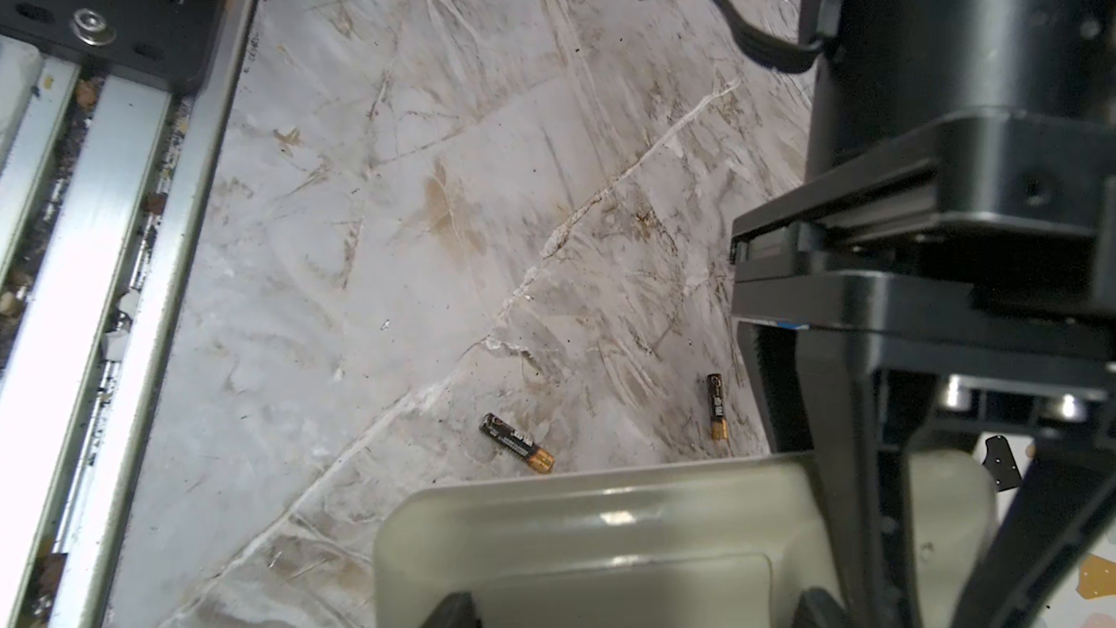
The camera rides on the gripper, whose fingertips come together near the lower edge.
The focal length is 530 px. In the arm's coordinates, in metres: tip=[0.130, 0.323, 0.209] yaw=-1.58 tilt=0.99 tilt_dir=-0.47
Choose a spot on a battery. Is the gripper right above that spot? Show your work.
Battery: pixel (493, 426)
Spot straight below the gripper: (614, 615)
Offset right in the image ~ 0.038 m, ignoring height (the point only appears left of the landing spot because of the viewpoint)
Offset up in the image ~ 0.065 m
Image right, in the arm's axes = (cos(yaw), sin(yaw)) = (cos(-1.58), sin(-1.58)) = (-0.009, -1.000)
Image up, in the arm's axes = (-sin(yaw), cos(yaw)) = (1.000, -0.009)
Move = offset right * image right + offset up * image up = 0.038 * (-0.009, -1.000) + 0.065 * (1.000, -0.009) = (0.065, -0.039) m
New position = tip + move = (0.130, 0.323) + (0.065, -0.039) = (0.195, 0.284) m
Length of the move = sqrt(0.065**2 + (-0.039)**2) = 0.076 m
Lined up (within 0.02 m)? 0.076 >= 0.02, so no
